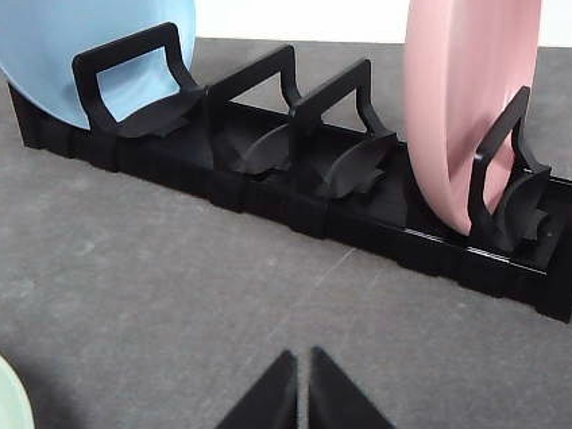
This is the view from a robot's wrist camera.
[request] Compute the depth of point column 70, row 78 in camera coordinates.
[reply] 44.9 centimeters
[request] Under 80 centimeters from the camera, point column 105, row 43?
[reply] yes
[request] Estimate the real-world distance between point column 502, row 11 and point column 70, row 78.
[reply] 30.0 centimeters
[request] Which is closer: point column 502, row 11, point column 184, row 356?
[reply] point column 184, row 356
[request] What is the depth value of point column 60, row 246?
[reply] 36.4 centimeters
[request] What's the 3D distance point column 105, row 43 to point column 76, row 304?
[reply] 20.6 centimeters
